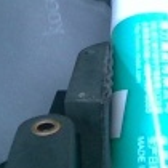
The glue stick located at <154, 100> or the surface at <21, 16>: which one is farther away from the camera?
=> The surface at <21, 16> is further away.
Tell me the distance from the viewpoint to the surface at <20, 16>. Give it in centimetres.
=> Around 14.2cm.
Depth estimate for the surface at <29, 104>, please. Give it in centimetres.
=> About 12.7cm.
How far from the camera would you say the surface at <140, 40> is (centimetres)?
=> 9.3cm from the camera.
